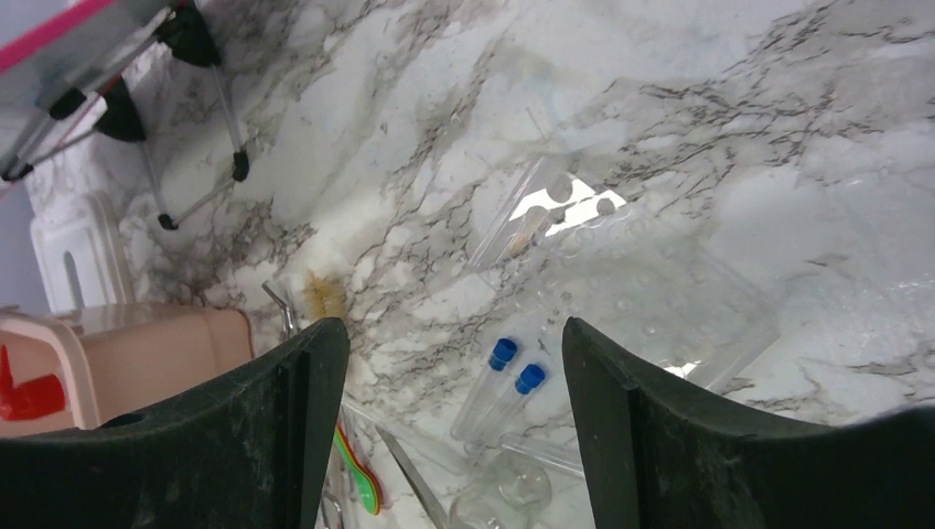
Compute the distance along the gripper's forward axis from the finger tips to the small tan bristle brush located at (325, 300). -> About 13.0 cm
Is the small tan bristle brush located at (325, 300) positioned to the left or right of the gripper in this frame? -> Left
